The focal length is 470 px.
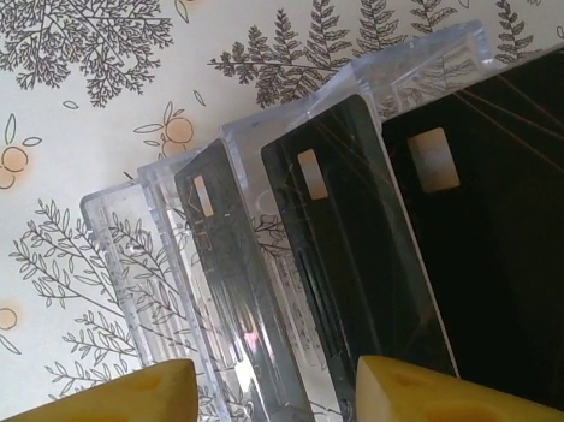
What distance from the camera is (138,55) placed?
171mm

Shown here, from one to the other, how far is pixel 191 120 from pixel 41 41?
2.47 inches

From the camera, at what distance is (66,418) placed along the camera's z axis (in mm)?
70

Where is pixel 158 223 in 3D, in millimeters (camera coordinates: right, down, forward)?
(-46, 4, 173)

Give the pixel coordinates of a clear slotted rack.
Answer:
[125,243]

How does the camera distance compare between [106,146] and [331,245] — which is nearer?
[331,245]

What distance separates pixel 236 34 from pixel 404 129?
10.5 centimetres

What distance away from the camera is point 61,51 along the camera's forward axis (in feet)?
0.556

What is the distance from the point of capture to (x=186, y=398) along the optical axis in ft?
0.281

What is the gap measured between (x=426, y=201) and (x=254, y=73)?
104 mm

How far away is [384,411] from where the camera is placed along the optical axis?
0.076 meters

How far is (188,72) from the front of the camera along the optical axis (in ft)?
0.566

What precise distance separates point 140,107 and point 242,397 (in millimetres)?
114

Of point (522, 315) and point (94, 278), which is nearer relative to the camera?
point (522, 315)

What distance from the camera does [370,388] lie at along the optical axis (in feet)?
0.274

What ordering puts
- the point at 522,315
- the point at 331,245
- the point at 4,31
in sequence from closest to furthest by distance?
the point at 522,315 < the point at 331,245 < the point at 4,31

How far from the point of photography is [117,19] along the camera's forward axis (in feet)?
0.559

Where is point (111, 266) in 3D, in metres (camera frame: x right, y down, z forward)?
(-0.063, 0.020, 0.172)
